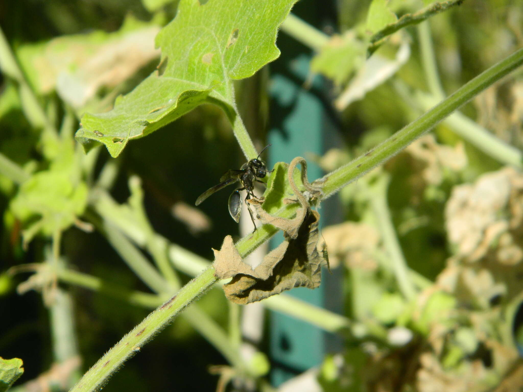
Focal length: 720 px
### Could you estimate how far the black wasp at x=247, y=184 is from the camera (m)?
0.117 meters.

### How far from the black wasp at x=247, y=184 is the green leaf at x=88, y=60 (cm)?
5.3 centimeters.

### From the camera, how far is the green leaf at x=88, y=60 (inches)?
5.9 inches.

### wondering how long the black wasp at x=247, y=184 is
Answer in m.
0.015 meters.

